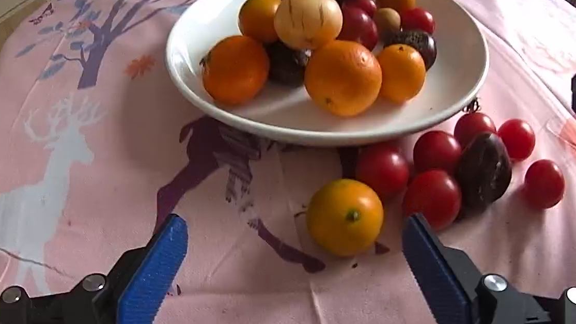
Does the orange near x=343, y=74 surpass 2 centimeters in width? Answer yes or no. Yes
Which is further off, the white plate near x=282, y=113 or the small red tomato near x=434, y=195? The white plate
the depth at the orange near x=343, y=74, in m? 0.176 meters
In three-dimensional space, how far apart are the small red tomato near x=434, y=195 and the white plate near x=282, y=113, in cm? 10.9 centimeters
